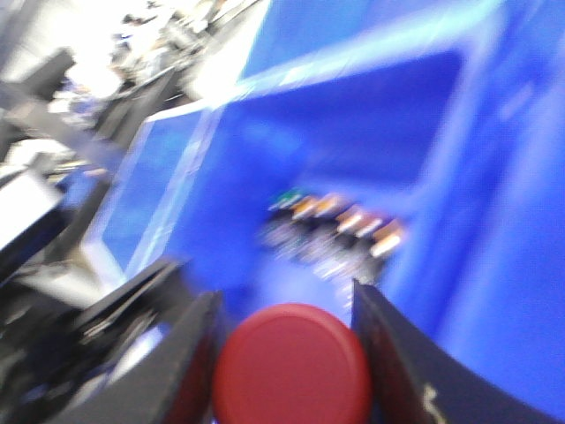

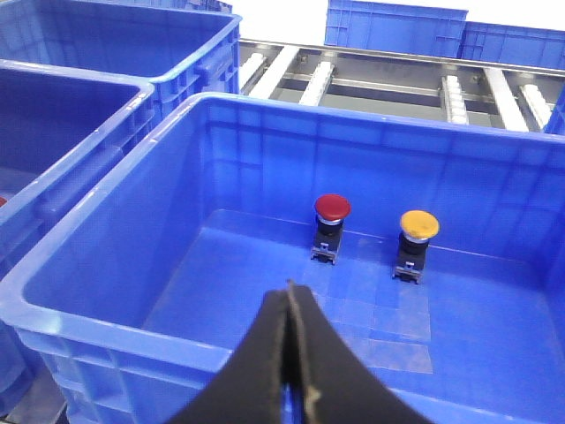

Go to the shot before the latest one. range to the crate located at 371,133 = 17.8 inches
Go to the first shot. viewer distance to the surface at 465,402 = 2.6 inches
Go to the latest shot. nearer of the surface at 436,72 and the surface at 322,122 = The surface at 322,122
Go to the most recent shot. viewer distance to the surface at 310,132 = 17.9 inches
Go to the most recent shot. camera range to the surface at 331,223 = 17.4 inches
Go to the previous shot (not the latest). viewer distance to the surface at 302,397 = 3.5 inches
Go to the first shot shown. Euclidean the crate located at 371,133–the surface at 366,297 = 14.5 inches
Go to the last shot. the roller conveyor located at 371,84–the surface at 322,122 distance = 23.2 inches
